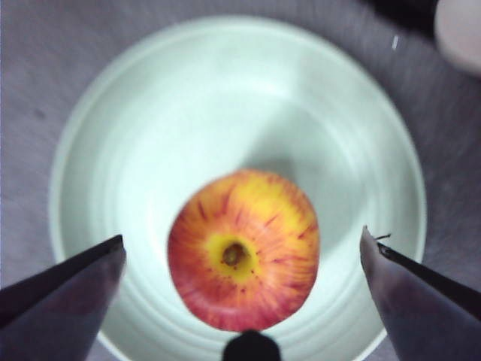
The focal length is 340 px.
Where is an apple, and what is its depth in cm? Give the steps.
Pixel: (244, 241)
Opposite edges: (243, 169), (243, 330)
Apparent size = 330 − 169 = 161 px
True size ≈ 6.2 cm
Depth = focal length × true size / apparent size = 340 × 6.2 / 161 = 13.1 cm
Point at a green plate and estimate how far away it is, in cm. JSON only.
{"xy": [214, 97], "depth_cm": 19.9}
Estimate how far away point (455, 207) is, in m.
0.19
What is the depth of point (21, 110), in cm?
21.9
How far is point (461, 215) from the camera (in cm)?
19.0
